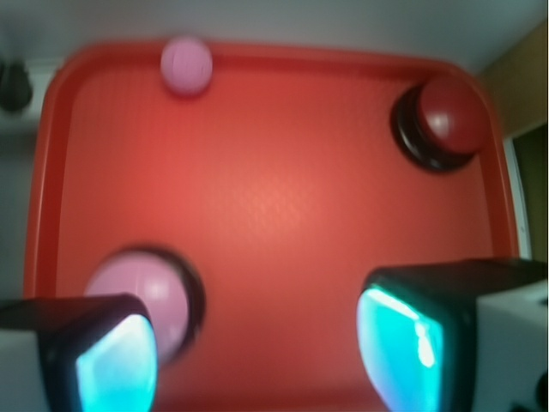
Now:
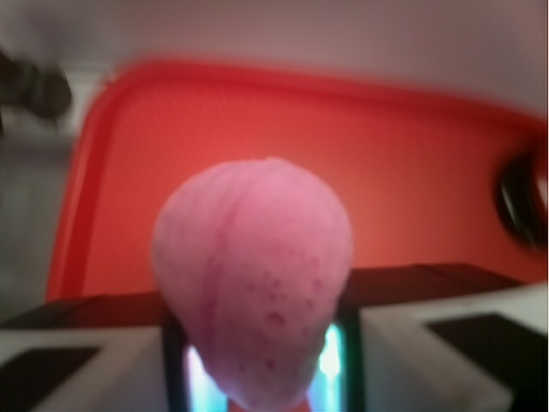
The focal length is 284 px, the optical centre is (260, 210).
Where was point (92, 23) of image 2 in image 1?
[47, 22]
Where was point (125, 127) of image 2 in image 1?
[81, 107]
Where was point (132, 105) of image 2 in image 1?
[86, 88]
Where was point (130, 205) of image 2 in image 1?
[91, 172]
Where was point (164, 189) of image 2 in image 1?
[120, 155]
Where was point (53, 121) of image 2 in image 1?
[18, 112]
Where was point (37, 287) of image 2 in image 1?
[11, 255]
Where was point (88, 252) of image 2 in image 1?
[56, 216]
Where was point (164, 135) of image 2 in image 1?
[116, 111]
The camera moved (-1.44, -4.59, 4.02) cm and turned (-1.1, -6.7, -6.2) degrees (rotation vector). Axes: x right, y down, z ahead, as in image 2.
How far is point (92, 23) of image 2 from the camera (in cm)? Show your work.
In image 1: (47, 22)
Lens distortion: too large to triangulate
Depth by eye ≈ 19.4 cm
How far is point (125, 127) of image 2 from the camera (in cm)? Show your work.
In image 1: (81, 107)
Lens distortion: too large to triangulate
Depth by eye ≈ 21.1 cm
